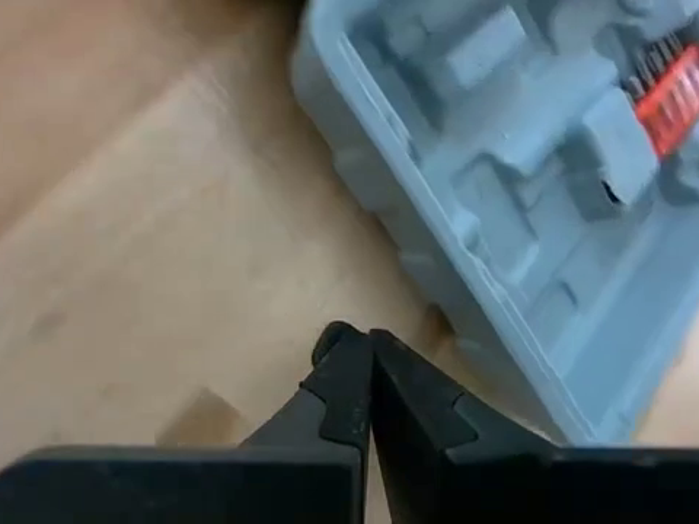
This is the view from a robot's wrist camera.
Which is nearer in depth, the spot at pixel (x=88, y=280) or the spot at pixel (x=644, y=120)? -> the spot at pixel (x=88, y=280)
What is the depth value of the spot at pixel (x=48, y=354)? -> 81 mm
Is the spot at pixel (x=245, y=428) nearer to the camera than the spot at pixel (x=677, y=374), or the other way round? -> the spot at pixel (x=245, y=428)
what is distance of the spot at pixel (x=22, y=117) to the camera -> 80 mm
